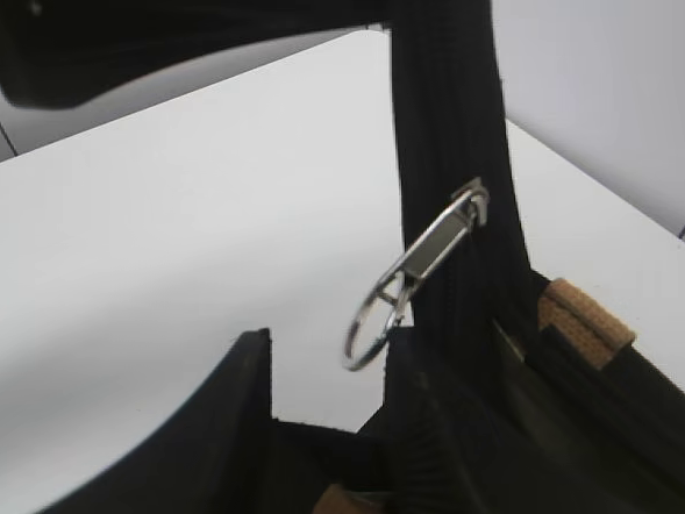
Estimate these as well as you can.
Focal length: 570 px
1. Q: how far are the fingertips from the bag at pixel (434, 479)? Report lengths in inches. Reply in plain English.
The distance from the fingertips to the bag is 1.8 in.
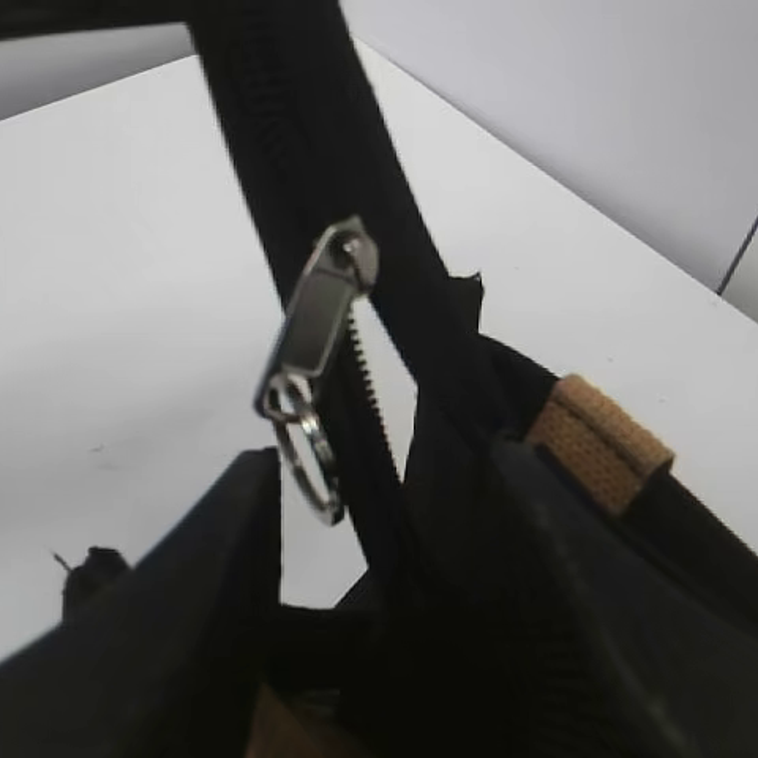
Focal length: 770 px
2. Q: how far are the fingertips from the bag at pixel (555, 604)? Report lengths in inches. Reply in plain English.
The distance from the fingertips to the bag is 1.6 in.
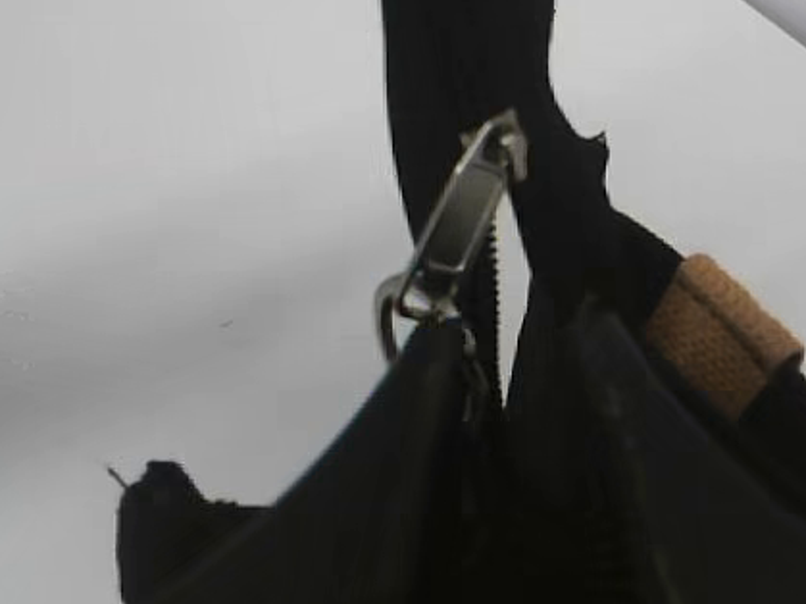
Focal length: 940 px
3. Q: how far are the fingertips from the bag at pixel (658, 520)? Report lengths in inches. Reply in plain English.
The distance from the fingertips to the bag is 1.8 in.
